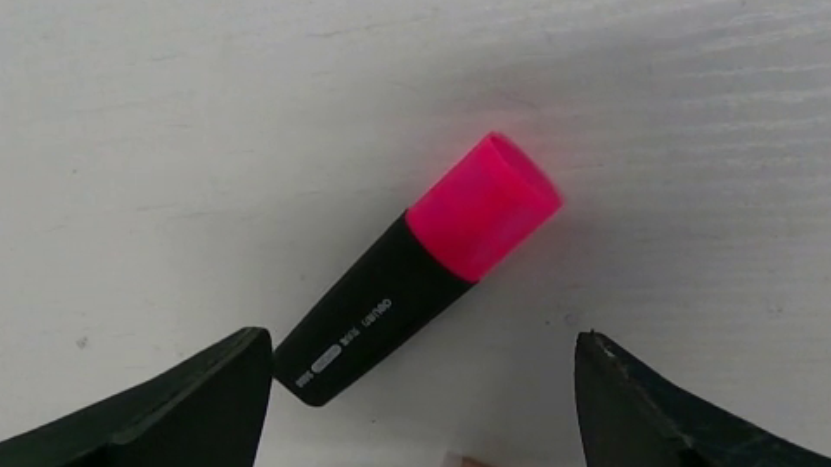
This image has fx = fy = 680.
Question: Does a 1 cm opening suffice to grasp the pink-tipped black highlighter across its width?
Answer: no

